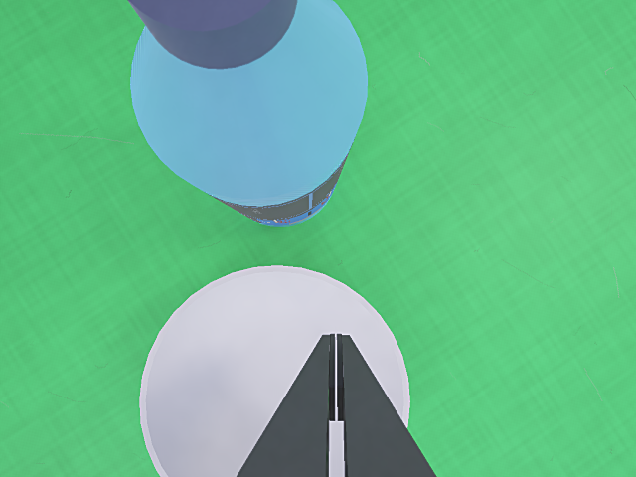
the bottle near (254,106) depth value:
90 mm.
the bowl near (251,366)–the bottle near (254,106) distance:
175 mm.
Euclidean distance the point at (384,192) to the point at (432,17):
110 mm.
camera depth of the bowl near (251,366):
231 mm.
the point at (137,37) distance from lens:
240 mm.
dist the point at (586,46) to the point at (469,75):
74 mm.
